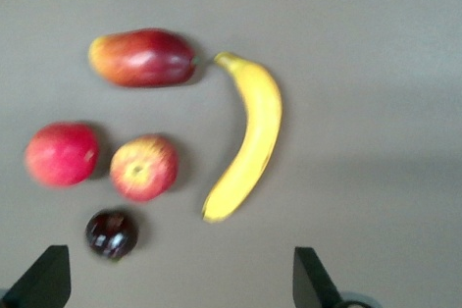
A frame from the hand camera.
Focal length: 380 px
Quick check: fingertips to the apple @ (x=61, y=153), along the approach axis, how far?
(a) 0.251m
(b) 0.133m
-> (a)
Which side of the fingers is the banana @ (x=257, y=88) on, and how far over?
(a) right: 0.065m
(b) left: 0.065m
-> (a)
I need to point straight at the apple @ (x=61, y=153). How much left/right, how much up/down?
(a) right: 0.147m and up: 0.007m
(b) left: 0.147m and up: 0.007m
-> (b)
